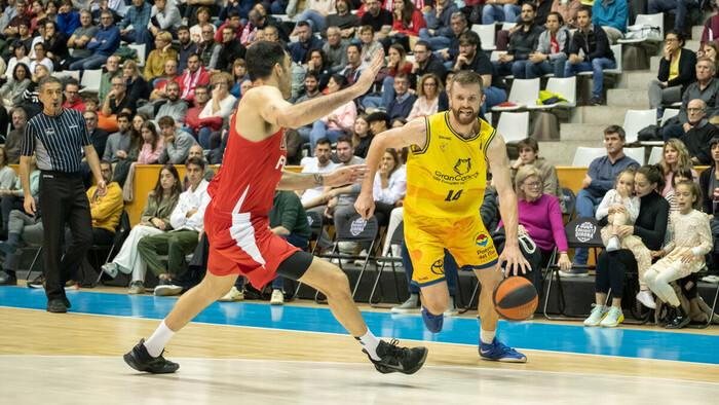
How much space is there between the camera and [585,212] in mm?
8953

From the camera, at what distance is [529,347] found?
6.30 m

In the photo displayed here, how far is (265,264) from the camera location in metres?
4.50

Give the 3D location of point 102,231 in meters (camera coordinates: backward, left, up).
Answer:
(-11.09, 3.12, -0.36)

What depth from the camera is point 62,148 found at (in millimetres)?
8094

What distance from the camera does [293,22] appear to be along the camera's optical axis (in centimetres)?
1564

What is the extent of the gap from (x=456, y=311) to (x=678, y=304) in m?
1.97

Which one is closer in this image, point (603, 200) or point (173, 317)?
point (173, 317)

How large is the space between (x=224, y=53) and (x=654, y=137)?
23.2 ft

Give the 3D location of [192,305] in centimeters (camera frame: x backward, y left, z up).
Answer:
(-468, 85, -53)

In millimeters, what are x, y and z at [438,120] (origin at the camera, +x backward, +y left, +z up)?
(-5457, -469, 487)

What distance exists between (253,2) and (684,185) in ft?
32.1

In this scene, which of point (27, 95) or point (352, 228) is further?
point (27, 95)

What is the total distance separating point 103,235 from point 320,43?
15.6ft

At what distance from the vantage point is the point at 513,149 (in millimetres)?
11258

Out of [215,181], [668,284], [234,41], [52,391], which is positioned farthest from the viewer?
[234,41]

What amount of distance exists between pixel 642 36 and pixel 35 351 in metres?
9.01

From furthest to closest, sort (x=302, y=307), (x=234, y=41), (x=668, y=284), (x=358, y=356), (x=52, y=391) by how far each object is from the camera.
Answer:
(x=234, y=41) > (x=302, y=307) > (x=668, y=284) > (x=358, y=356) > (x=52, y=391)

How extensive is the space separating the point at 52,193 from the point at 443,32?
6.85 m

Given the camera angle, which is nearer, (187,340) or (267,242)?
(267,242)

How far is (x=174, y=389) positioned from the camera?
4.25 meters

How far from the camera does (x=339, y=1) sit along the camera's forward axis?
14.3 m

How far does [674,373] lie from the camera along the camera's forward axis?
5086 millimetres
